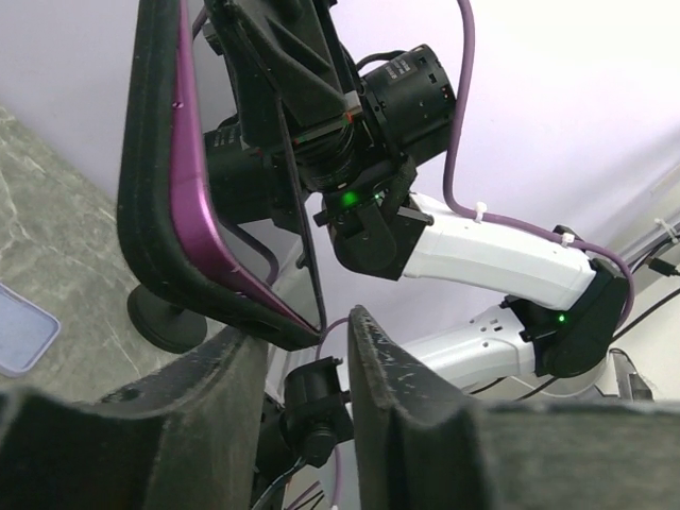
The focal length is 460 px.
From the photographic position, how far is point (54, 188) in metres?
0.59

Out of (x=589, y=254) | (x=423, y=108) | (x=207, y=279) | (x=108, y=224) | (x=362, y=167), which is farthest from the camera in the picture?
(x=108, y=224)

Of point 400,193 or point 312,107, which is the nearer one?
point 312,107

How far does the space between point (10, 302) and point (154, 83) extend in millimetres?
447

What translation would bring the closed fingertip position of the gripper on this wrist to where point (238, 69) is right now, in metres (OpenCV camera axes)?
(-0.029, -0.090, 0.027)

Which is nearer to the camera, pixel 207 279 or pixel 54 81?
pixel 207 279

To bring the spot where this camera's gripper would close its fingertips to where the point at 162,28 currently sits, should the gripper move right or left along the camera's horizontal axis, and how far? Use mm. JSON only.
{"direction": "left", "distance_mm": 26}

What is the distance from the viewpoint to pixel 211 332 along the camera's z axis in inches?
24.84

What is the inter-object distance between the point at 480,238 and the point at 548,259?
71 mm

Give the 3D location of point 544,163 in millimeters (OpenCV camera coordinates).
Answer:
(315, -142, 714)

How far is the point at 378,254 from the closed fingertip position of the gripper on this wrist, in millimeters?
192

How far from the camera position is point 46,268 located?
1.622 feet

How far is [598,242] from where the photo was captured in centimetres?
76.7

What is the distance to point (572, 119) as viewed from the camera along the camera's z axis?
2.270ft

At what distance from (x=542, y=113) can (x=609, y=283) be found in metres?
0.37

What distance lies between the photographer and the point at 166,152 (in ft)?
0.28

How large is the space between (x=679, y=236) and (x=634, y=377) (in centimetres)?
21.9

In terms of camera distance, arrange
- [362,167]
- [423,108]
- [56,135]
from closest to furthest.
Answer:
1. [423,108]
2. [362,167]
3. [56,135]

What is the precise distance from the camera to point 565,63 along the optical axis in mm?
661

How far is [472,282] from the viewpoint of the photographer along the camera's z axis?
39.2 cm

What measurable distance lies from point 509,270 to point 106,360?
0.41 metres

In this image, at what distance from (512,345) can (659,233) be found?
393 mm

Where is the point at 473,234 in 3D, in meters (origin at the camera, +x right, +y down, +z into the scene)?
(0.106, -0.016, 0.368)

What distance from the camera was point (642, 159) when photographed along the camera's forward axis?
0.72 meters

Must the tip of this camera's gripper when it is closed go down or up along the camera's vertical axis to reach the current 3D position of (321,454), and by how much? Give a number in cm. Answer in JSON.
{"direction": "down", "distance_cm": 18.3}

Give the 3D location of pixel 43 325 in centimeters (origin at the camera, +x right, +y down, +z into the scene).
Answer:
(-29.2, 6.9, 43.8)

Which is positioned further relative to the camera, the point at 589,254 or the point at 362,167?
the point at 589,254
